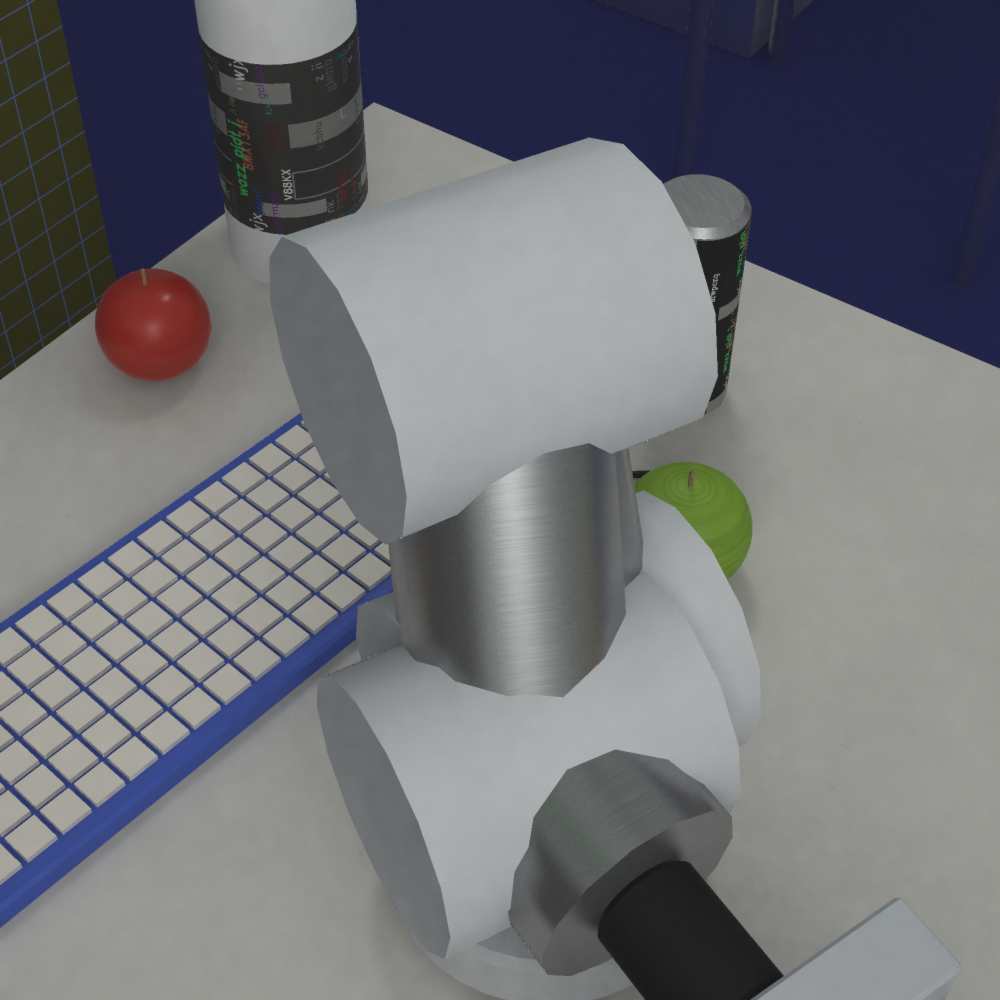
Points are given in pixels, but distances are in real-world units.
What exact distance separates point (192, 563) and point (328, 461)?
0.261m

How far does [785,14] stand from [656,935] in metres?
2.054

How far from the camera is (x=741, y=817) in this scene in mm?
761

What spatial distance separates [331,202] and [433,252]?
18.34 inches

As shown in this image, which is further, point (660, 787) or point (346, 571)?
point (346, 571)

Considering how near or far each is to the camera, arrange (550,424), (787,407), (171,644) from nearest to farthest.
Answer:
(550,424) < (171,644) < (787,407)

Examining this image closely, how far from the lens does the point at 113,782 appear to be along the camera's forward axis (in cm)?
75.2

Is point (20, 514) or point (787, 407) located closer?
point (20, 514)

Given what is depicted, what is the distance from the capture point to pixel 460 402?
522 millimetres

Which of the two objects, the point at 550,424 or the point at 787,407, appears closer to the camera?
the point at 550,424

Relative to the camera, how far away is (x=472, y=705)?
0.564 metres

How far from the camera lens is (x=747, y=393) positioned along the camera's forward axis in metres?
0.952

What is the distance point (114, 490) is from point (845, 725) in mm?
402

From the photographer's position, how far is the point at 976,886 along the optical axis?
0.737 metres

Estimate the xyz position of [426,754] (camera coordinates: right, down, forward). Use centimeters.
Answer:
(-2.4, 8.4, 55.3)

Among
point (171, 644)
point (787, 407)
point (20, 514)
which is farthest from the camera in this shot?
point (787, 407)

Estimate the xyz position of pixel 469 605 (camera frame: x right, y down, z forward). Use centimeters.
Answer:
(-1.0, 3.6, 56.2)

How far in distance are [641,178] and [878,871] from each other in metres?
0.351

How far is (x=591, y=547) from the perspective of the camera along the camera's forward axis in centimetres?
56.7

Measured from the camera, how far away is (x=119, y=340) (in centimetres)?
91.8

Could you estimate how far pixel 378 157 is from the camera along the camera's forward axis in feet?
3.624

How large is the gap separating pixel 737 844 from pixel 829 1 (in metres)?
2.077

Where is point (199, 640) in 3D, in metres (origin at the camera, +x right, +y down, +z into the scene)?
(-0.146, 0.068, 0.812)
